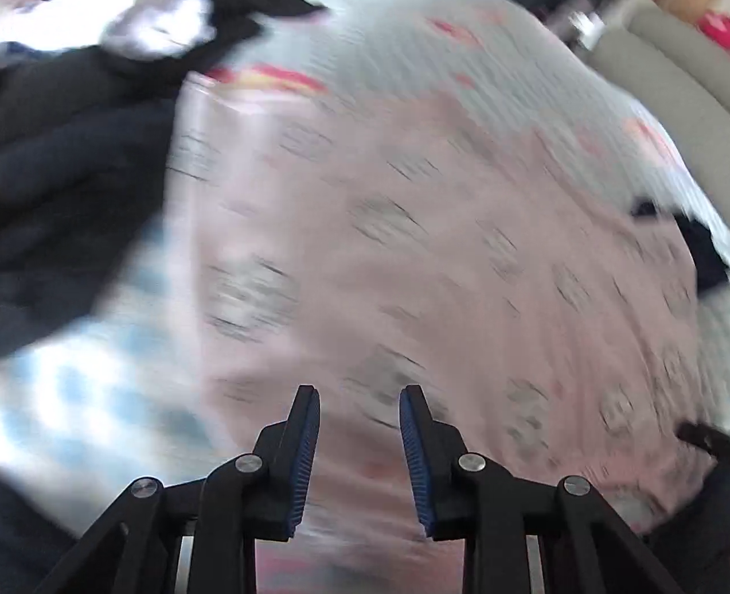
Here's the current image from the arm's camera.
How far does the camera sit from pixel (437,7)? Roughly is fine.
66 cm
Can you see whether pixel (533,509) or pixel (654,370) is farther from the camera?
pixel (654,370)
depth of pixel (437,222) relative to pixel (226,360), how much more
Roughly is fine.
9 cm
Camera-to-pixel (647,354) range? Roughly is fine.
23 cm
